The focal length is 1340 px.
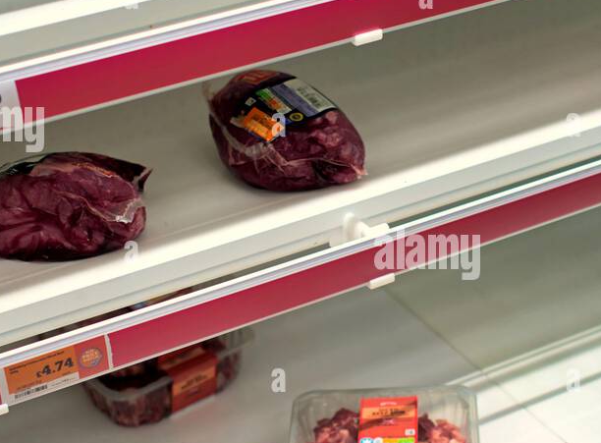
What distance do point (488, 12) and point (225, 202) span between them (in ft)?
2.68

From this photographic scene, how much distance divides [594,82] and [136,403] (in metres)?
1.01

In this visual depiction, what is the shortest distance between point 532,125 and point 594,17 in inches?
18.8

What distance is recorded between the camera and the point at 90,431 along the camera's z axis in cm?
245

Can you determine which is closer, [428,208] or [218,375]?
[428,208]

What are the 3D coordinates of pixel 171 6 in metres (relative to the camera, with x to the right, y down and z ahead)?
(-0.17, -0.28, 1.78)

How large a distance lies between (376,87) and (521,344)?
613mm

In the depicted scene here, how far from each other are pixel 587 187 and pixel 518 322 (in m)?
0.52

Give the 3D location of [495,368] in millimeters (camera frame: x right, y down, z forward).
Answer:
(376, 284, 2552)

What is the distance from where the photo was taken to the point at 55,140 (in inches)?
88.1

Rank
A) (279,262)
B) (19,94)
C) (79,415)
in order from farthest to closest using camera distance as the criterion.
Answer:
1. (79,415)
2. (279,262)
3. (19,94)

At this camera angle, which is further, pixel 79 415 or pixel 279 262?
pixel 79 415

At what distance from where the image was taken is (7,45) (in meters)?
1.70

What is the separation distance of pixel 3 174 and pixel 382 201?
56 centimetres

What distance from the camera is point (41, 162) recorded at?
6.63ft

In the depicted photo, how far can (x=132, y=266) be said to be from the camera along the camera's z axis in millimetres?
1920

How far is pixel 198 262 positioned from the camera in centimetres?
195

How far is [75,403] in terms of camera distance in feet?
8.29

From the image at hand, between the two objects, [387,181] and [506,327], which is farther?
[506,327]

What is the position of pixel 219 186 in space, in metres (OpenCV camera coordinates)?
(-0.13, -0.05, 2.13)

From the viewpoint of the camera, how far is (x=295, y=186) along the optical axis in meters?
2.07

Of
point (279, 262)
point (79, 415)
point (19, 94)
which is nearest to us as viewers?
point (19, 94)

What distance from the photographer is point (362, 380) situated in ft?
8.31
